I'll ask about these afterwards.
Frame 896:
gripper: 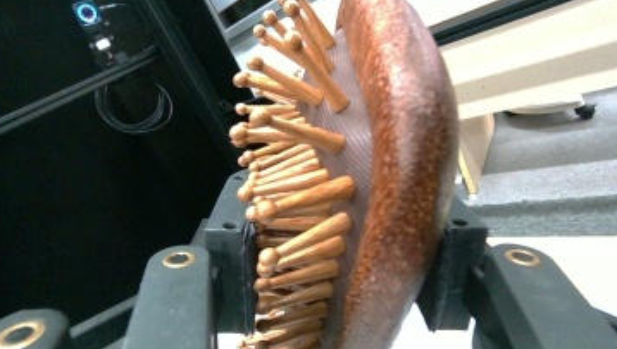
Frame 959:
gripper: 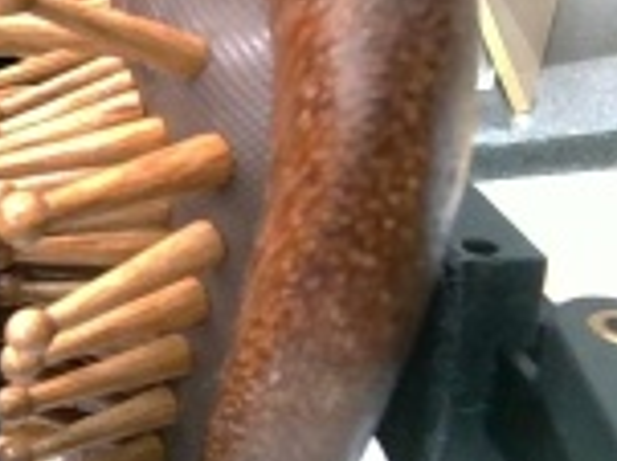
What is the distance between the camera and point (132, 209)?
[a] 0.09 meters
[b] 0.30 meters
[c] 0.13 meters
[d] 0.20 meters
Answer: [a]
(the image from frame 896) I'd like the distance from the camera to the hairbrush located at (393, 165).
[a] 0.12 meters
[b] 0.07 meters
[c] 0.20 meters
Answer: [b]
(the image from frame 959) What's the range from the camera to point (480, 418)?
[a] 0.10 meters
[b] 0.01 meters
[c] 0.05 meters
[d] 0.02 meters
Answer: [a]
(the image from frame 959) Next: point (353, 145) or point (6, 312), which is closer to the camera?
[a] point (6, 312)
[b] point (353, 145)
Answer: [b]
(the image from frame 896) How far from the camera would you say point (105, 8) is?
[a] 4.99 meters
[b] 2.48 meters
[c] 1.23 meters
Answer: [c]
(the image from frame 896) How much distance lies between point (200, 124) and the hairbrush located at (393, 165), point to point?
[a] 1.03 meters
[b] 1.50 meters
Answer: [b]
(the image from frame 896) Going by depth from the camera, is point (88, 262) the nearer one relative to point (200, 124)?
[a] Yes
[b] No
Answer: [a]
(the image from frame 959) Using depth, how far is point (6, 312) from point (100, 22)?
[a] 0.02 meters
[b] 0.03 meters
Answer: [b]
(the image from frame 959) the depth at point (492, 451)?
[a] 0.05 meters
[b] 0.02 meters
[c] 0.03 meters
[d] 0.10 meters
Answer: [d]
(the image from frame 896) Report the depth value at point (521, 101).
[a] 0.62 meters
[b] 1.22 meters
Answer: [b]
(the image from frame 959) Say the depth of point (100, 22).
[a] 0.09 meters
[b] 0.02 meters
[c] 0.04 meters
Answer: [a]
